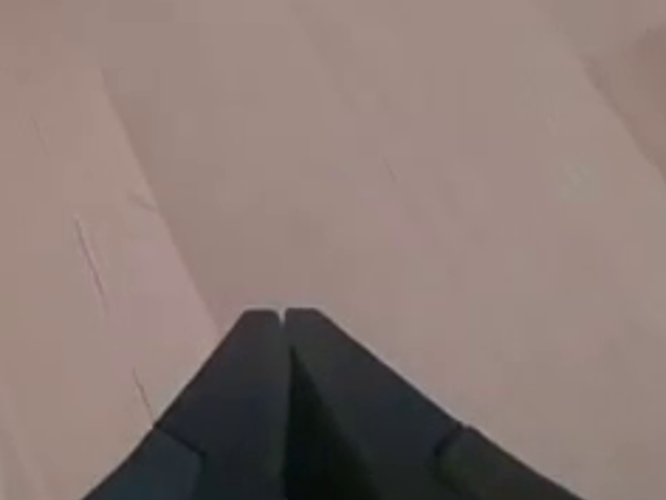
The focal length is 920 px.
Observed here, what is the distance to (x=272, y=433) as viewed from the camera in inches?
2.95

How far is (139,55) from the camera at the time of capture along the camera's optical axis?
8.23 inches

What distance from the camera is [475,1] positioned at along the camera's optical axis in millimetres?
212

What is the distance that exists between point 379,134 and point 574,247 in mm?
46

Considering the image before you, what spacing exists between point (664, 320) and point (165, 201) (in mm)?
102

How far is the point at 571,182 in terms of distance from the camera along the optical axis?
0.197 meters

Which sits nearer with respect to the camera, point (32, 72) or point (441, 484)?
point (441, 484)

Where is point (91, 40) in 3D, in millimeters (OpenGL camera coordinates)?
(-57, 50, -211)

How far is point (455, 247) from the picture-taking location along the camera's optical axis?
7.55 inches

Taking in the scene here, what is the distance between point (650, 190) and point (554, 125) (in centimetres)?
2.3

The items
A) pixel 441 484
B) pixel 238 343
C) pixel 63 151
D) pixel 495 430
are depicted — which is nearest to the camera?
pixel 441 484

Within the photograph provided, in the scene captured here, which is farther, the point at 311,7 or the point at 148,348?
the point at 311,7

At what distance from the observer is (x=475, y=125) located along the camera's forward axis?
0.201 metres

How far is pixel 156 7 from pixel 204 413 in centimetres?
15.8

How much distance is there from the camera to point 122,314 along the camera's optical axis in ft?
0.614

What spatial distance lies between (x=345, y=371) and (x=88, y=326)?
11.0 cm

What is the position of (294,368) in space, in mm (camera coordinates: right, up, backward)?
(-4, -11, -89)

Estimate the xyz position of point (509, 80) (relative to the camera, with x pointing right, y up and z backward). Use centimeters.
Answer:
(3.7, 3.7, -20.5)

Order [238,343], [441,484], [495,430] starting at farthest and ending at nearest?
[495,430] > [238,343] > [441,484]

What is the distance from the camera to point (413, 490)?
2.67 inches

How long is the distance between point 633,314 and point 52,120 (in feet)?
0.424

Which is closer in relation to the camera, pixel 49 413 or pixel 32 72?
pixel 49 413

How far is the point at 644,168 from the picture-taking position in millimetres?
197
